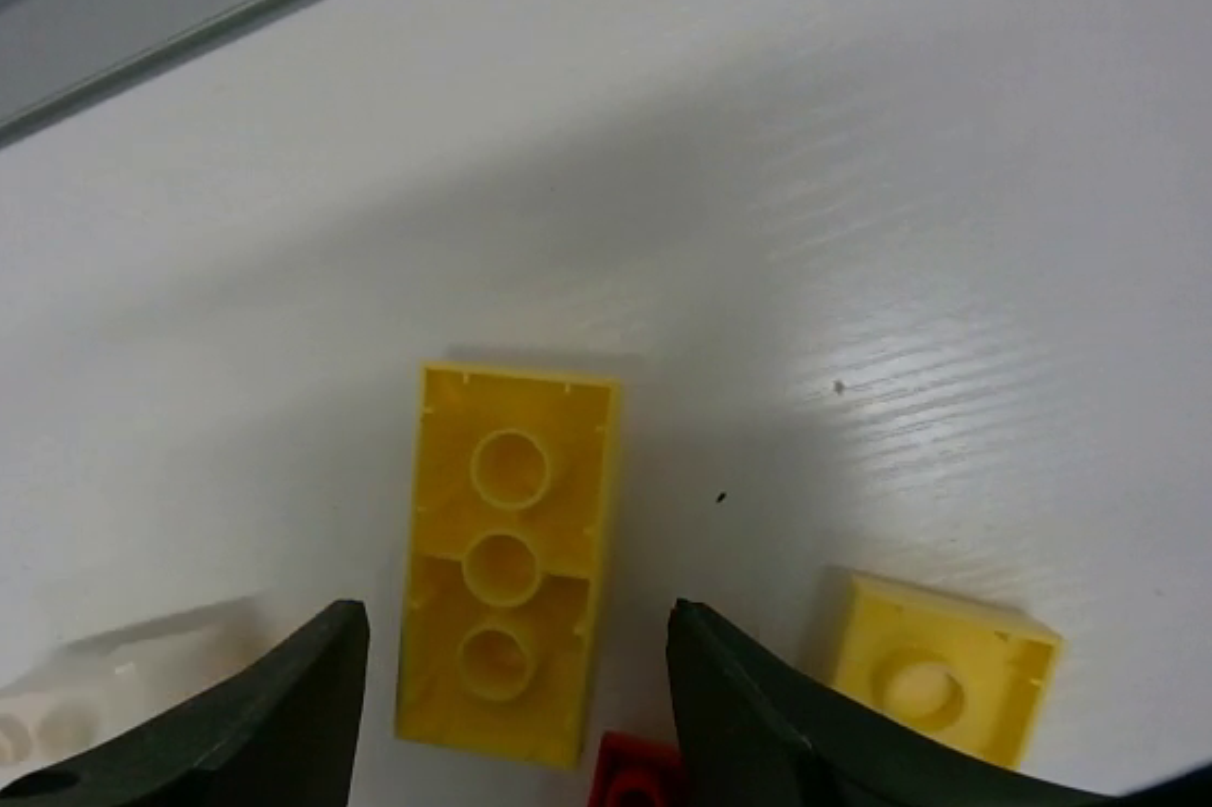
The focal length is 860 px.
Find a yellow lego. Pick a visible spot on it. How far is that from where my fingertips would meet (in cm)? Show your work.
Where the fingertips would meet: at (515, 618), depth ≈ 14.9 cm
Yellow lego: at (518, 449), depth ≈ 13.6 cm
Forward = object depth − fingertip depth = 13.6 − 14.9 = -1.3 cm
Right of the fingertips ≈ 0.1 cm
Down from the fingertips ≈ -2.9 cm
Distance = √(forward² + right² + down²) = √((-1.3)² + 0.1² + (-2.9)²) = 3.2 cm
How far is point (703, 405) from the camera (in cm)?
15.0
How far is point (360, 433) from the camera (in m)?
0.163
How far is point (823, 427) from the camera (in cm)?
14.6
